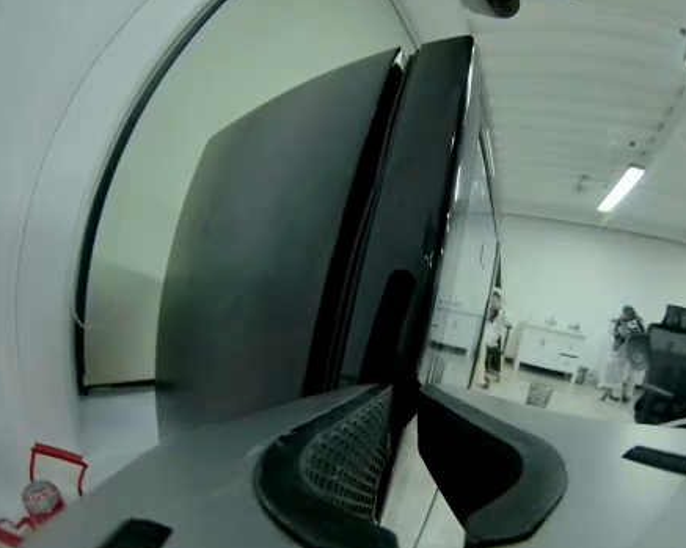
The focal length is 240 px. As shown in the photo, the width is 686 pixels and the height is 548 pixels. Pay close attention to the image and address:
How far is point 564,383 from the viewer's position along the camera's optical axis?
259.7 cm

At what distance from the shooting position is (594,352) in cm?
238.7

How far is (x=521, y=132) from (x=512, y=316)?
2.827 m

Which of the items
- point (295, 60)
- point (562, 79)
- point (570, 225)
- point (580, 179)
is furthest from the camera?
point (570, 225)

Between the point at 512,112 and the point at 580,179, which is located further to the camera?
the point at 580,179

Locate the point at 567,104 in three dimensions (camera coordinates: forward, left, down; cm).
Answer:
(134.0, -208.8, -171.1)

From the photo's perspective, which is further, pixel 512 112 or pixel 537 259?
pixel 537 259

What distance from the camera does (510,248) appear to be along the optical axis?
343.6cm

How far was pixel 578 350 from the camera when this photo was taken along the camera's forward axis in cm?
254.4

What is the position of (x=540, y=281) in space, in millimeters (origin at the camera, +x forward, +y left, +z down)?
(3077, -3253, 150)

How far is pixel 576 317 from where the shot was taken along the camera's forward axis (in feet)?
8.696

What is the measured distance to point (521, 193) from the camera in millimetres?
3211

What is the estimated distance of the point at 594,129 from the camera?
4.525 ft

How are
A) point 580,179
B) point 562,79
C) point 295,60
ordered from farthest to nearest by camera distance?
point 580,179, point 562,79, point 295,60

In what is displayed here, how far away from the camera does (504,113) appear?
1904 mm

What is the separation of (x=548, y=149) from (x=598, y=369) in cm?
357.8

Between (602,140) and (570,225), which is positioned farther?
(570,225)

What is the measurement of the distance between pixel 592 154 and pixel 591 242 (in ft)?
6.098

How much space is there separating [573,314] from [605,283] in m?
0.819

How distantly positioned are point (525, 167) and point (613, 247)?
7.514ft

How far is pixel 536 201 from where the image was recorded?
3219mm

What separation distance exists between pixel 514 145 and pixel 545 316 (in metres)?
2.754

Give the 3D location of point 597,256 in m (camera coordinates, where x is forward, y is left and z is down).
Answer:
(2.574, -4.227, -0.283)
